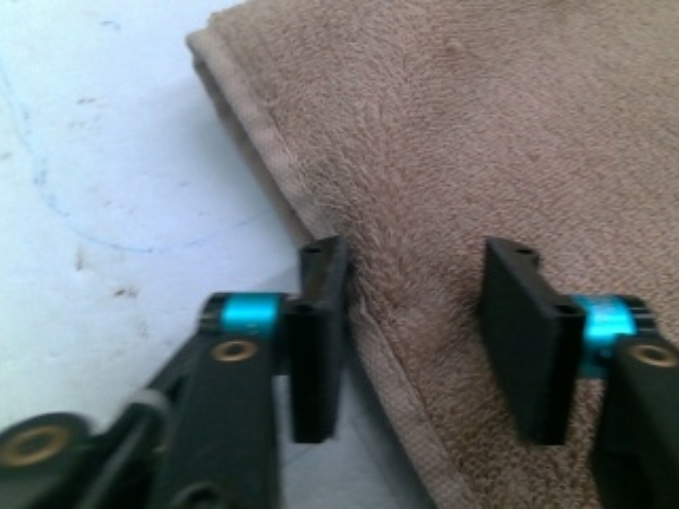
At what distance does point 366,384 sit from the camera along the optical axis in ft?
0.291

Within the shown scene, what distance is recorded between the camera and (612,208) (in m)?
0.110

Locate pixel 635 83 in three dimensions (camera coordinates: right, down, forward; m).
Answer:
(0.096, -0.056, 0.143)

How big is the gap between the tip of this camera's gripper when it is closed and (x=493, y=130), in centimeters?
4.9

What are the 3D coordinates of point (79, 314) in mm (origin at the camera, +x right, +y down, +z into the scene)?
(-60, 14, 110)

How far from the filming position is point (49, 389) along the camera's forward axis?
0.102m

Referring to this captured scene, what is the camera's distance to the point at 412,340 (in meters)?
0.090

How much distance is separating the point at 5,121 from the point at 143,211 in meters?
0.053

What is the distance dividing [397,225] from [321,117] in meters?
0.034

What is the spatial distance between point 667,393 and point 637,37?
0.152m

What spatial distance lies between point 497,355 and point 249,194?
3.01 inches

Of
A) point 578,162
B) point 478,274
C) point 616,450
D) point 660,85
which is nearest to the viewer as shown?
point 616,450

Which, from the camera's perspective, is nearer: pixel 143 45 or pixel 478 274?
pixel 478 274

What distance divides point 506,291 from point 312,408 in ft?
0.131

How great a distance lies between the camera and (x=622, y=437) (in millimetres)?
61

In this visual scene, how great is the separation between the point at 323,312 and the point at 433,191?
0.165 feet

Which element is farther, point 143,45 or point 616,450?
point 143,45

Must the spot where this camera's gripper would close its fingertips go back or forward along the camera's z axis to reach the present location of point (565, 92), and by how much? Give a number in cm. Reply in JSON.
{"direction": "forward", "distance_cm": 2.5}

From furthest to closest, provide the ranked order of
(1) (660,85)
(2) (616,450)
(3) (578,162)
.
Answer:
(1) (660,85) > (3) (578,162) > (2) (616,450)

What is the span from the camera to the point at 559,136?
0.409ft

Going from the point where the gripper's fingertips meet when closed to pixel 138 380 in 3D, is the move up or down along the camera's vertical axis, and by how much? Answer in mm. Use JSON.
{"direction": "down", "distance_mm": 20}

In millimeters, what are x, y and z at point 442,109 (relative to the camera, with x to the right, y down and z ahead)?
(28, -39, 123)

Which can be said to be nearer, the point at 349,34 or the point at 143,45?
the point at 349,34

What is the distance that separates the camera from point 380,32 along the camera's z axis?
12.8cm

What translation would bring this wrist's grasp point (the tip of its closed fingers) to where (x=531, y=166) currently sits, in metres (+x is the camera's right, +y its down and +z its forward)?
(0.033, -0.030, 0.004)

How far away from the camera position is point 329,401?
2.96 inches

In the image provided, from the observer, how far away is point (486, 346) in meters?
0.090
